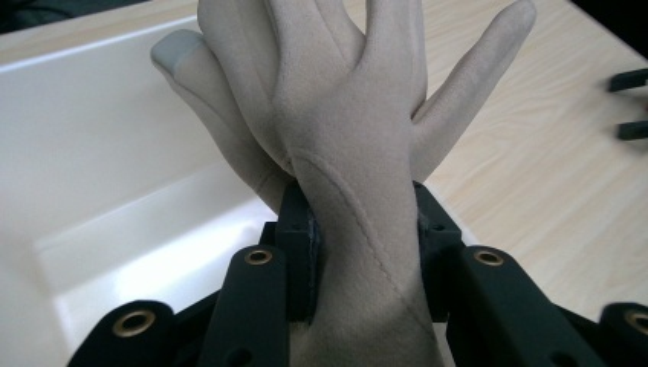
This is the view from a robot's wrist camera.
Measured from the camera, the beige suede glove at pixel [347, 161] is 82 mm away.
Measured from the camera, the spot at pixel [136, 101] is 216 mm away.
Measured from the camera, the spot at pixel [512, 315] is 55 mm away.
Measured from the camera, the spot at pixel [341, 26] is 97 mm away.
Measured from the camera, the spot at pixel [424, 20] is 454 mm away.
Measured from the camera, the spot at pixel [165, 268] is 261 mm away.
